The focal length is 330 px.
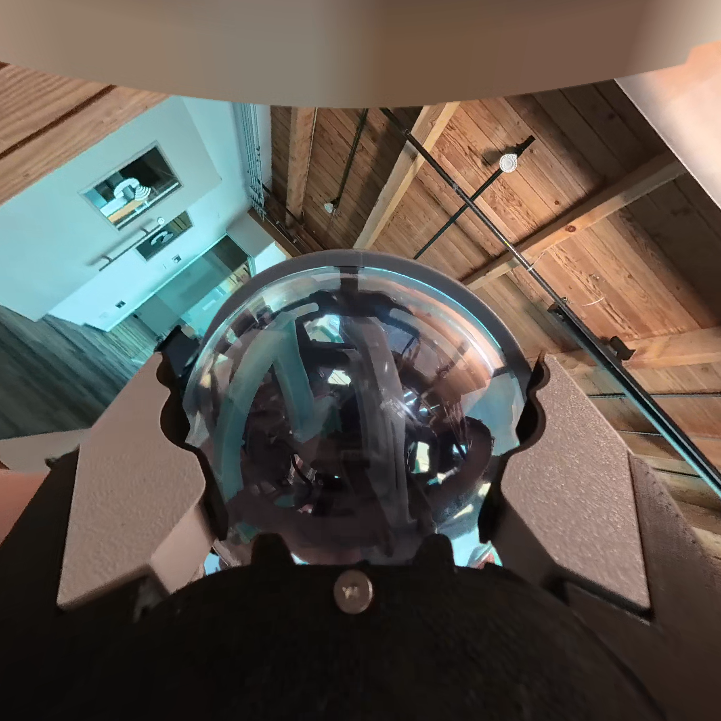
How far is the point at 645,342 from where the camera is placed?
272.6 cm

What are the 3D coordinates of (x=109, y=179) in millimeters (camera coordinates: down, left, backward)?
(-1604, 2228, -2854)

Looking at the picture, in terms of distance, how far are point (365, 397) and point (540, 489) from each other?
5.9 centimetres

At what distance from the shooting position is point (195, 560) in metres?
0.066

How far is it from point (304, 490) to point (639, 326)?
3.492 metres

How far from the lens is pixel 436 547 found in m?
0.058

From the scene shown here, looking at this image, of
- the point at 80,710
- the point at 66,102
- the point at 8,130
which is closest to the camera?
the point at 80,710

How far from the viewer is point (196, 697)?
3.9cm

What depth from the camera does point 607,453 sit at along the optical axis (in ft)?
0.259

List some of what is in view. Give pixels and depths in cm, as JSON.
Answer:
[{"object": "white wall", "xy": [70, 250], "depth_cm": 295.8}, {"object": "maze ball", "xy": [342, 418], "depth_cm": 11.5}]

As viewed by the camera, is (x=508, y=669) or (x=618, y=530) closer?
(x=508, y=669)

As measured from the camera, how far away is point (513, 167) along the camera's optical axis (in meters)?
2.262

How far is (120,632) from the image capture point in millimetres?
46

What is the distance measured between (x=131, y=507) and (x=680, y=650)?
0.309 ft

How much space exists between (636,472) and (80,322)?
18.028 ft

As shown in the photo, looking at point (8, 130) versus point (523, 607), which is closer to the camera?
point (523, 607)

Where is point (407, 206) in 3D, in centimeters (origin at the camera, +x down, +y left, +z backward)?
(-166.9, -51.0, -358.0)

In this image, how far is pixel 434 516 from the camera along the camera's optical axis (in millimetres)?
114
